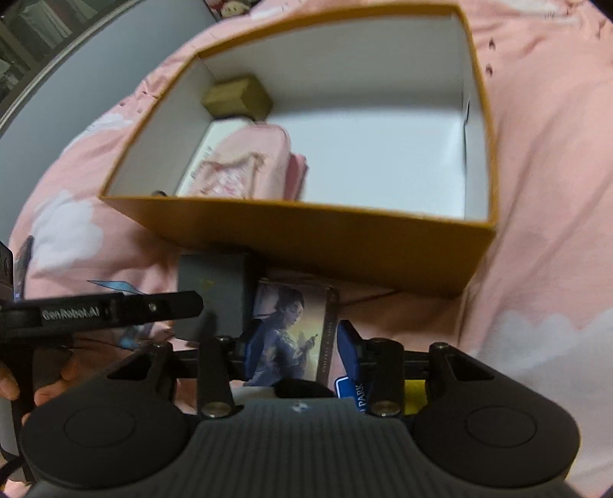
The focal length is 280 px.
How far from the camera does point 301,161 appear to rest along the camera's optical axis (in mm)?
259

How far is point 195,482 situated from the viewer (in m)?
0.036

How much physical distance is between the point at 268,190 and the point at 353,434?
0.197 metres

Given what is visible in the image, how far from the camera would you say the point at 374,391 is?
65 millimetres

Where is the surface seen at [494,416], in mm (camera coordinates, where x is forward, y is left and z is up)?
(47, -44, -35)

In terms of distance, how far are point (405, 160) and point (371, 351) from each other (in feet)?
0.654

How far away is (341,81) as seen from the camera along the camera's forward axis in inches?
10.62

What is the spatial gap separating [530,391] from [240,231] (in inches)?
6.89

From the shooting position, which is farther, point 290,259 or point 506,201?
point 290,259

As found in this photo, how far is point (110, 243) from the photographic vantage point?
0.250m

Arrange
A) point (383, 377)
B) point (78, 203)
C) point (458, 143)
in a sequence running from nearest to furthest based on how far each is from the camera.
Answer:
point (383, 377) < point (458, 143) < point (78, 203)

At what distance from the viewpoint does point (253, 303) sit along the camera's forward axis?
0.725ft

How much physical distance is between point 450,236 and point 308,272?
0.132m

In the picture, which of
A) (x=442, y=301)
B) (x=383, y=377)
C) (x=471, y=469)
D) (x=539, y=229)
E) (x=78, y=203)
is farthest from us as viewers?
(x=78, y=203)

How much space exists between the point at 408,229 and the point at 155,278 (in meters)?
0.260

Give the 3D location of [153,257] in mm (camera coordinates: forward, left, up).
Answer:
(285, 157, 5)

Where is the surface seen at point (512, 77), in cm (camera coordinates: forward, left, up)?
(16.5, -19.0, 16.4)

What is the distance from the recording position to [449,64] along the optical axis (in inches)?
7.78

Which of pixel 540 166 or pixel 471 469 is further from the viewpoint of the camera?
pixel 540 166

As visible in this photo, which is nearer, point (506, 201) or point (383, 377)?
point (383, 377)

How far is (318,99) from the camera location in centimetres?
30.2

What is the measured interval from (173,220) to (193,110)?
17.6cm

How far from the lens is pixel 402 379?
0.070m
